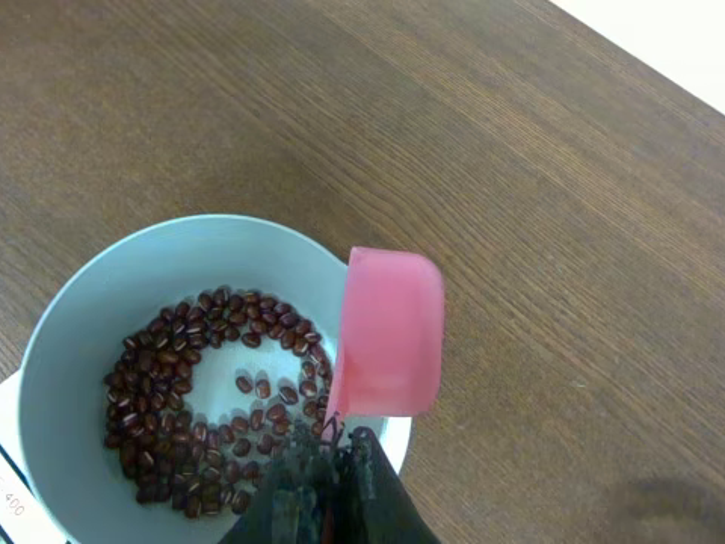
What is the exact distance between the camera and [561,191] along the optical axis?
12.62 inches

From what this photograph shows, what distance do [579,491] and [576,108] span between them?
0.25 metres

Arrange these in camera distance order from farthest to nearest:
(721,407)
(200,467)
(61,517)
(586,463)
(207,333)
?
(721,407), (586,463), (207,333), (200,467), (61,517)

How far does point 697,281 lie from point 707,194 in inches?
2.79

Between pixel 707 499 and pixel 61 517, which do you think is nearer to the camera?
pixel 61 517

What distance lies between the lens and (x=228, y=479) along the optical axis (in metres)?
0.18

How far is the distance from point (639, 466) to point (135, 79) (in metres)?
0.37

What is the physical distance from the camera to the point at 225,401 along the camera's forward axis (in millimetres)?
196

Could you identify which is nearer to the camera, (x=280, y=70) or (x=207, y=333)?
(x=207, y=333)

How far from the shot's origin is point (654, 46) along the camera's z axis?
36.8cm

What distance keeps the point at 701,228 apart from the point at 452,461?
22.8 centimetres

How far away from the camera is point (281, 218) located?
0.28m

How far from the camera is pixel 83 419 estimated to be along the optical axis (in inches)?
6.66

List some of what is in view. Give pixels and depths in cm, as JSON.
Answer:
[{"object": "bowl", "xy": [65, 355], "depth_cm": 16.6}, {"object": "beans", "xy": [156, 408], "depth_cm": 18.7}]

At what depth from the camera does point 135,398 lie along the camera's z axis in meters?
0.18

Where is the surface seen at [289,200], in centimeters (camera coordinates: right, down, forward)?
(-4.4, -4.2, 28.8)

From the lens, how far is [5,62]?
0.976 ft

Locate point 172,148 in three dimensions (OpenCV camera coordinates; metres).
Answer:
(-0.115, -0.074, 0.290)
